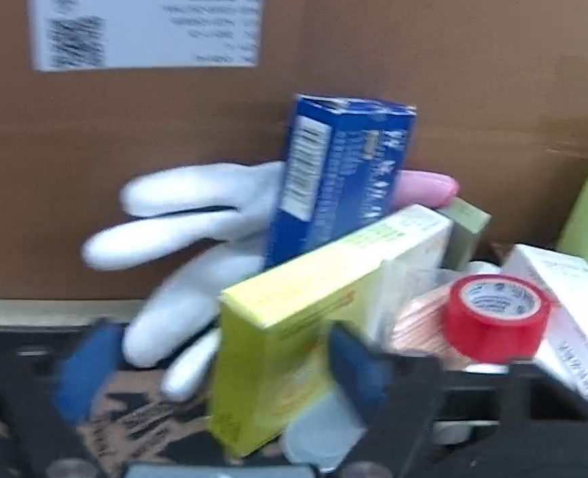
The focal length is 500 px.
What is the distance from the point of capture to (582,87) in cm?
24.3

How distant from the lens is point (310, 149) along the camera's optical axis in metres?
0.167

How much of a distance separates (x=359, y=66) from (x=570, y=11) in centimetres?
12.4

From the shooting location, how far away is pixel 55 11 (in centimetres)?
14.5

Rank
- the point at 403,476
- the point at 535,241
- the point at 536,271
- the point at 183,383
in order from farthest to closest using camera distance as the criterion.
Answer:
the point at 535,241 > the point at 536,271 > the point at 183,383 > the point at 403,476

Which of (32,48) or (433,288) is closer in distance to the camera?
(32,48)

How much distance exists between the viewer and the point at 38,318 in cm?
20.8

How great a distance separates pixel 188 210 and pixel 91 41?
0.243 ft

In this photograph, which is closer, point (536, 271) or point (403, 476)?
point (403, 476)

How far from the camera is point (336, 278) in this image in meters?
0.170

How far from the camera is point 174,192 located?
0.617 ft

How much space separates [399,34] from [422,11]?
1.4 cm

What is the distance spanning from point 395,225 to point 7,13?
17.0cm

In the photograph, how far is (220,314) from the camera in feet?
0.502

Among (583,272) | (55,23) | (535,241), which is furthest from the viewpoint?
(535,241)

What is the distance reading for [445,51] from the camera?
0.202 meters

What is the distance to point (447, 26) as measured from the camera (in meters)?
0.195

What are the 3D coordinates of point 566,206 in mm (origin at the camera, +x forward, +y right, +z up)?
(301, 183, 18)

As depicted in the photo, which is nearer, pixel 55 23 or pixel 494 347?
pixel 55 23

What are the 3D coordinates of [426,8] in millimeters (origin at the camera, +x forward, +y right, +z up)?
(187, 57, 93)

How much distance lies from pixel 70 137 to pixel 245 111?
6.9 cm

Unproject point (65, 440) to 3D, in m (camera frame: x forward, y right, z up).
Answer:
(0.065, -0.033, -0.030)

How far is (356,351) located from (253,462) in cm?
8.8
